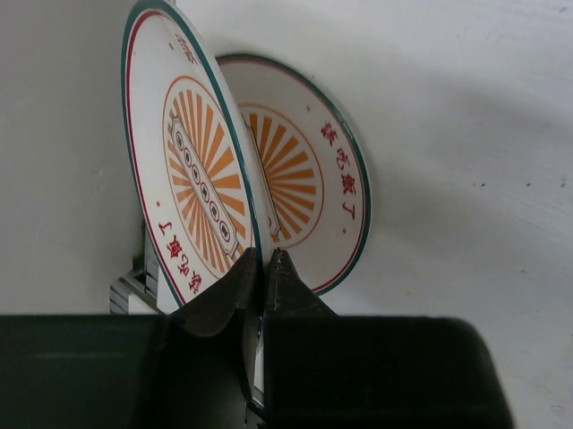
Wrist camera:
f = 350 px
> What is the distance between the camera and the surface at (227, 402)? Use cm.
7.0 cm
> What is the distance between the camera and the surface at (235, 412)? Use cm.
7.8 cm
> What is the distance between the camera and the surface at (453, 289)? Use cm.
24.1 cm
> What is the distance between the camera and the surface at (196, 179)? Use cm.
18.4 cm
> What is the distance between the camera and the surface at (121, 189)? Use cm.
44.3 cm
> What is the distance between the camera and the surface at (495, 344)? Use cm.
23.9 cm
> Estimate depth: the surface at (379, 88). Use cm.
21.6 cm
